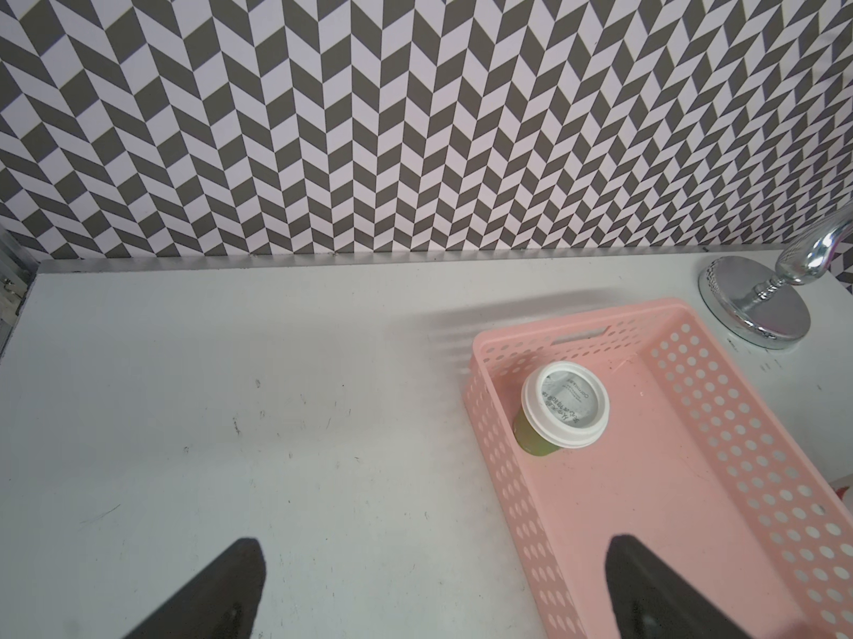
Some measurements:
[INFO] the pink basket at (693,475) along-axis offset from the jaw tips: 20.8 centimeters
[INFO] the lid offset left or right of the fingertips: Right 13.1 centimeters
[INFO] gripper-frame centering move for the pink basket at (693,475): Right 28.7 centimeters, down 19.5 centimeters
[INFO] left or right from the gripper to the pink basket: Right
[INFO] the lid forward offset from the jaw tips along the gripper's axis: 19.1 centimeters
